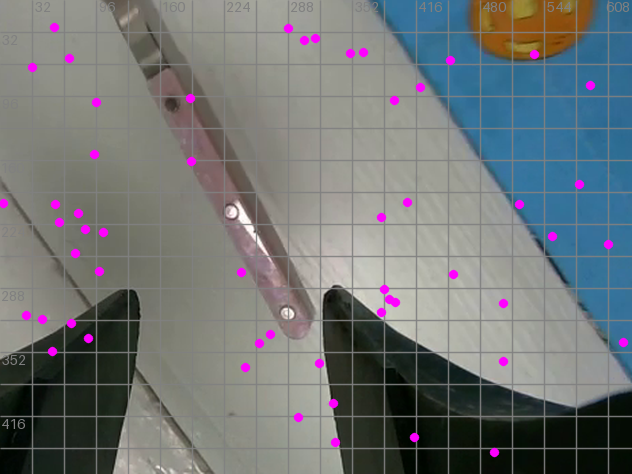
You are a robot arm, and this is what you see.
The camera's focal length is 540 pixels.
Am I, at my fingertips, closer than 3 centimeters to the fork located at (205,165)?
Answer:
No.
